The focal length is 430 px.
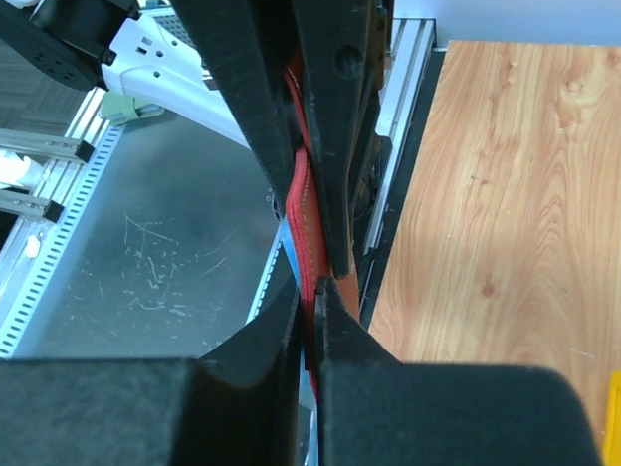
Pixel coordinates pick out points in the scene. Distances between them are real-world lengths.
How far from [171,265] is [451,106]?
42.9 cm

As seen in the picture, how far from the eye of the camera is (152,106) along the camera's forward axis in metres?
0.688

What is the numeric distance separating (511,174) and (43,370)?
531mm

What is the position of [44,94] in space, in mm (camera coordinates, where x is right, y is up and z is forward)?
(-1328, 695, 2181)

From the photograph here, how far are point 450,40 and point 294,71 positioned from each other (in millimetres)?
550

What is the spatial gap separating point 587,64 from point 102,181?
712 mm

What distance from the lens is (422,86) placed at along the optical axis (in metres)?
0.584

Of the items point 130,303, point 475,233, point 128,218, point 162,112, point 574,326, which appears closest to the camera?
point 574,326

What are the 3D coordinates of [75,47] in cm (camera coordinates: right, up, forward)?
(-19.0, 15.1, 35.2)

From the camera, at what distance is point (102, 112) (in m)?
0.720

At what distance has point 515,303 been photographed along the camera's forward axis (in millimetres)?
440

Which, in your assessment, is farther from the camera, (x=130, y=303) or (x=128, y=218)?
(x=128, y=218)

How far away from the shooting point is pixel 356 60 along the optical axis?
120 mm

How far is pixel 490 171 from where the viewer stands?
0.502 meters

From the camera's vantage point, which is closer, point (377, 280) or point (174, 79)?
point (174, 79)

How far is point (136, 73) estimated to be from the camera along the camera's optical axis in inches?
14.41

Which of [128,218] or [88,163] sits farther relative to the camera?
[88,163]

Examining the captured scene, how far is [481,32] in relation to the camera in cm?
59.6

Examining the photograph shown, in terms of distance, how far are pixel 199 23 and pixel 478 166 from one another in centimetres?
45.9

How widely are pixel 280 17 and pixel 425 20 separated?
1.904 feet

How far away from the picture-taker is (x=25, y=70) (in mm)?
2314

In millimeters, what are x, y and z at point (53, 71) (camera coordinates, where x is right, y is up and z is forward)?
(-220, 139, 373)

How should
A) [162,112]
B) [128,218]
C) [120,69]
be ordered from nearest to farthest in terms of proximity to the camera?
[120,69] < [128,218] < [162,112]
